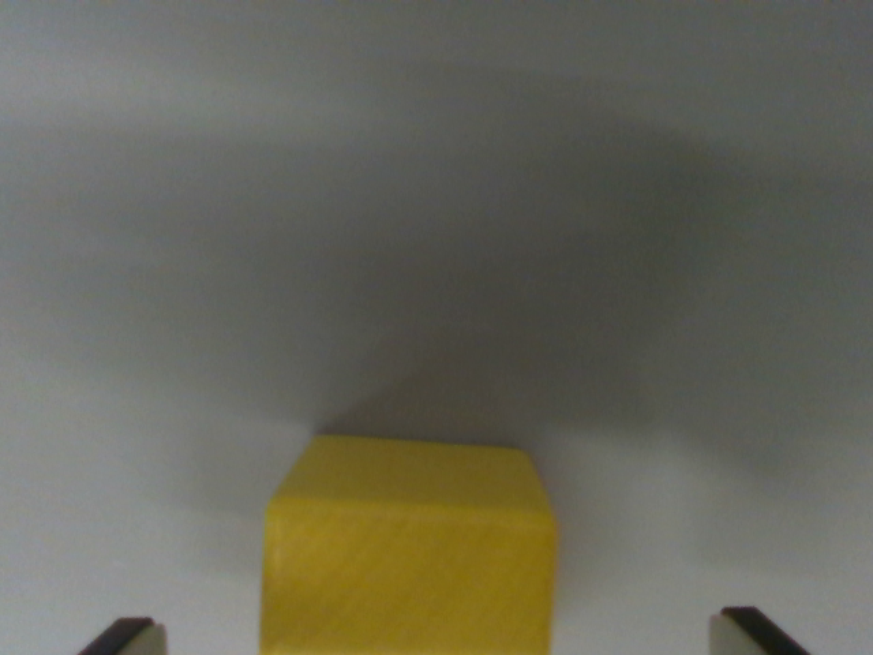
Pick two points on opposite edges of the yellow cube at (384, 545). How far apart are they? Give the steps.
True size: about 4.4 cm
Edges: (263, 545), (555, 545)
Size in pixels = 555 - 263 = 292 px
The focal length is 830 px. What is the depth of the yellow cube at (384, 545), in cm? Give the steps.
Depth = focal length * true size / size in pixels = 830 * 4.4 / 292 = 12.5 cm
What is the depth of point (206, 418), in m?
0.165
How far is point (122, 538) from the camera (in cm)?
16.7
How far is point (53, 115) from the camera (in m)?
0.158
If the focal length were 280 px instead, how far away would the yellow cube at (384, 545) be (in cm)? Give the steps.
Depth = focal length * true size / size in pixels = 280 * 4.4 / 292 = 4.2 cm
